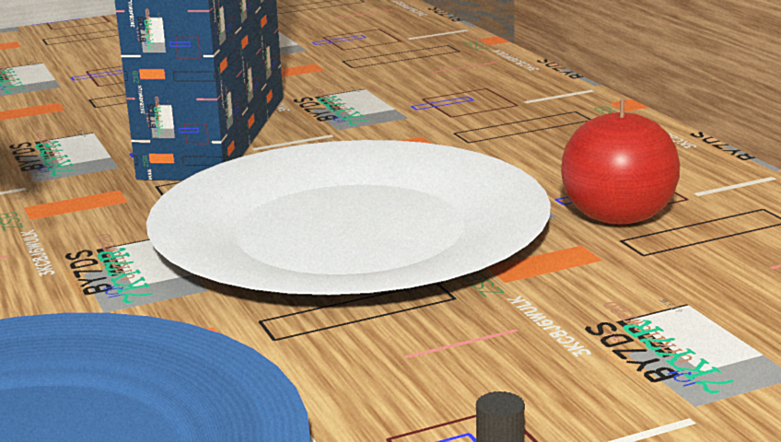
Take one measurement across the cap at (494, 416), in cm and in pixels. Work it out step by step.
True span ≈ 1.9 cm
Opposite edges: (476, 416), (524, 416)
Apparent span = 524 - 476 = 48 px
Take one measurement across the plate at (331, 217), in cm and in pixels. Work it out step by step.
True span ≈ 21.9 cm
Opposite edges: (146, 226), (548, 208)
Apparent span = √((548 - 146)² + (226 - 208)²) = 402 px
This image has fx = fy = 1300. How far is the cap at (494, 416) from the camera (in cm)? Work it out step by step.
Depth = focal length · true span / apparent span = 1300 · 1.9 / 48 = 51.5 cm
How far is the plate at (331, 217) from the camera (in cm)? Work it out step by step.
Depth = focal length · true span / apparent span = 1300 · 21.9 / 402 = 70.8 cm
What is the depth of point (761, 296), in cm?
63.7
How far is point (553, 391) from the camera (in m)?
0.560
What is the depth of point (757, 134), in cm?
108.0
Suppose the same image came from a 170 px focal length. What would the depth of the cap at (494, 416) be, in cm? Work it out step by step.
Depth = focal length · true span / apparent span = 170 · 1.9 / 48 = 6.7 cm
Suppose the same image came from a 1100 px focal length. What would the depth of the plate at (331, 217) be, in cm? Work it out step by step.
Depth = focal length · true span / apparent span = 1100 · 21.9 / 402 = 59.9 cm
